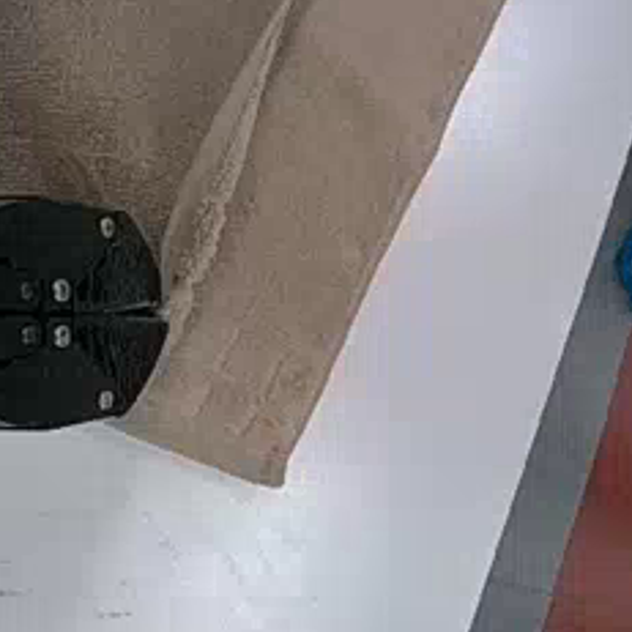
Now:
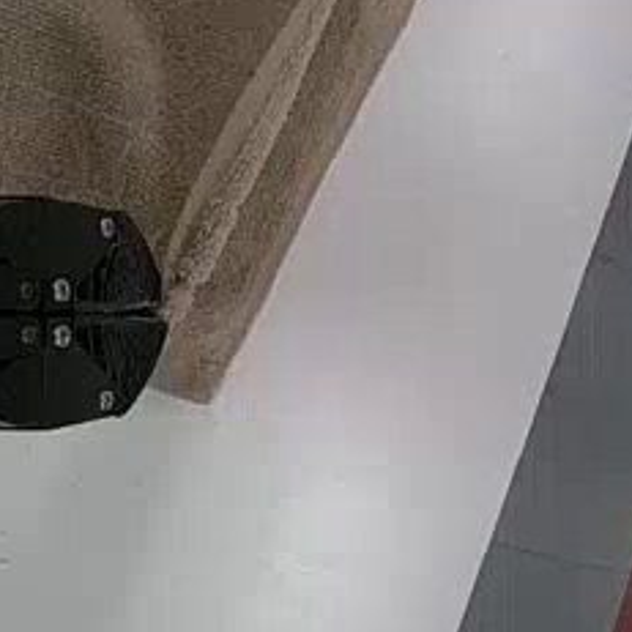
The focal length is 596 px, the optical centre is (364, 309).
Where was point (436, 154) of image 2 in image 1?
[460, 254]
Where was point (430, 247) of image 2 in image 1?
[453, 331]
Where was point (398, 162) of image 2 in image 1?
[432, 262]
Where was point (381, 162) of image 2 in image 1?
[420, 262]
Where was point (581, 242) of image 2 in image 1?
[563, 321]
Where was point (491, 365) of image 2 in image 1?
[493, 426]
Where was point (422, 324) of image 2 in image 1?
[445, 395]
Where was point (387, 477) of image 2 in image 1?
[413, 526]
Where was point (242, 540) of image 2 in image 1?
[302, 586]
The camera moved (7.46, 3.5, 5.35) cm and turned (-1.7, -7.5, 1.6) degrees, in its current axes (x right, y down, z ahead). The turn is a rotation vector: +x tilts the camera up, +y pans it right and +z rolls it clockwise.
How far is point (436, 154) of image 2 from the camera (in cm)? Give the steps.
In image 1: (460, 254)
Lens distortion: small
Without the rotation = (460, 254) rotated by (1.7, 7.5, -1.6) degrees = (541, 230)
Shift in x = 541 − 436 = 105 px
Pixels from centre = 541 − 364 = 177 px
Depth = (focal length × move right − pixels from centre × move ahead) / shift = (596 × 7.46 − 177 × 5.35) / 105 = (4446.16 − 946.95) / 105 = 3499.21 / 105 = 33.3 cm
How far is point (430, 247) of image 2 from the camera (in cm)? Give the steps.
In image 1: (453, 331)
Lens distortion: small
Without the rotation = (453, 331) rotated by (1.7, 7.5, -1.6) degrees = (535, 310)
Shift in x = 535 − 430 = 105 px
Pixels from centre = 535 − 364 = 171 px
Depth = (focal length × move right − pixels from centre × move ahead) / shift = (596 × 7.46 − 171 × 5.35) / 105 = (4446.16 − 914.85) / 105 = 3531.31 / 105 = 33.6 cm
